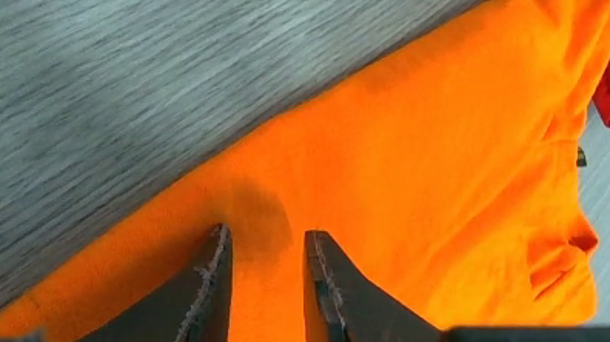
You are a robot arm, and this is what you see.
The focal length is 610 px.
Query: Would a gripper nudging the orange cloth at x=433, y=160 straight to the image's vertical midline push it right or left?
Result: Left.
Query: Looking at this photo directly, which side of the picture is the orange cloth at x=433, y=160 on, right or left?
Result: Right.
